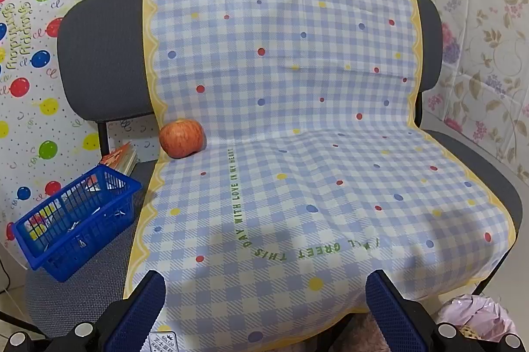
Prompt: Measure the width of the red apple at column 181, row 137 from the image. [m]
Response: 0.081 metres.

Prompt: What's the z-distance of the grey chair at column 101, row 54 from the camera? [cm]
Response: 36.3 centimetres.

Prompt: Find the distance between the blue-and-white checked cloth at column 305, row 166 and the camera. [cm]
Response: 41.1 centimetres.

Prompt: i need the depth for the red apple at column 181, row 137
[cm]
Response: 43.2 centimetres.

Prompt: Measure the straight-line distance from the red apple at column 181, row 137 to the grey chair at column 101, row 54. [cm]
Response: 23.0 centimetres.

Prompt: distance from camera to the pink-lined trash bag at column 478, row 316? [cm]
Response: 38.9 centimetres.

